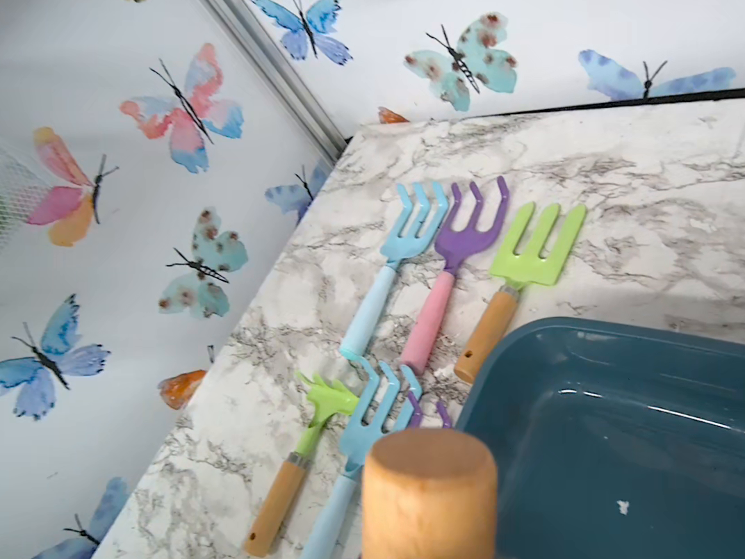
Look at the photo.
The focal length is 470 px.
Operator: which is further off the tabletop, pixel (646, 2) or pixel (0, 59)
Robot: pixel (0, 59)
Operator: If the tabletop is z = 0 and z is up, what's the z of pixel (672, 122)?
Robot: about 0 mm
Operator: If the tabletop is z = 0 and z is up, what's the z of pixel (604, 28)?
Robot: about 66 mm
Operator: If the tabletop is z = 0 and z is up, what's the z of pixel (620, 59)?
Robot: about 33 mm
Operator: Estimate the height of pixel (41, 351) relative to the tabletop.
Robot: about 143 mm
